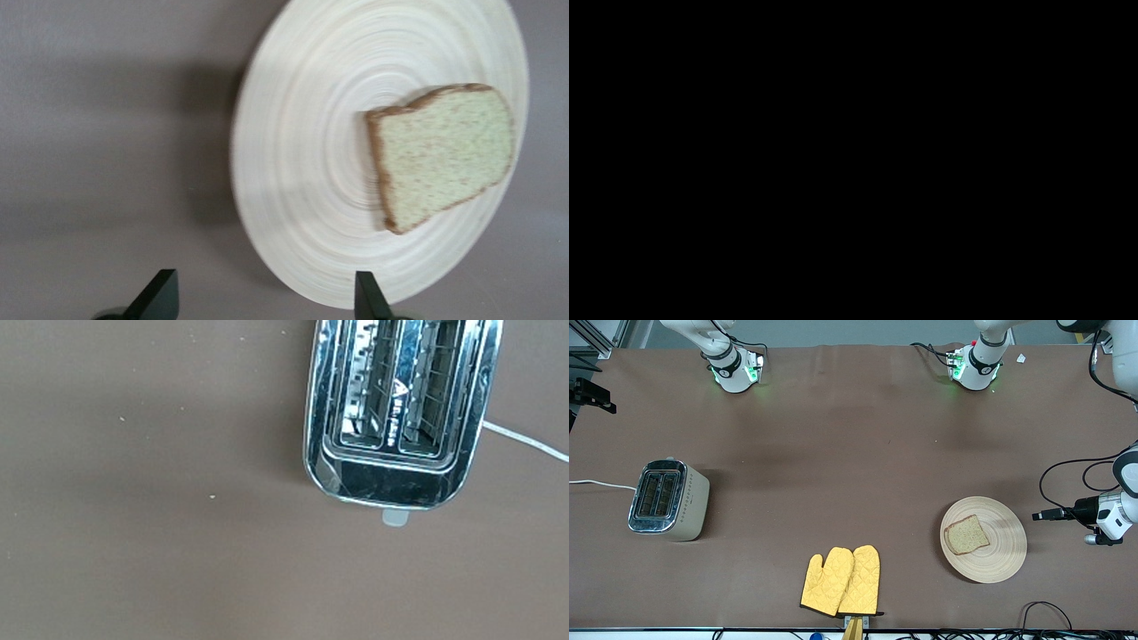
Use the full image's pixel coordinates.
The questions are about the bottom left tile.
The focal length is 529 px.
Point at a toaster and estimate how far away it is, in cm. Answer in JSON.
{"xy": [406, 356], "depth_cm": 43.7}
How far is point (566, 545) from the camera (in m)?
0.679
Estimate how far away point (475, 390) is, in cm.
44.9
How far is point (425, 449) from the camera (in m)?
0.470
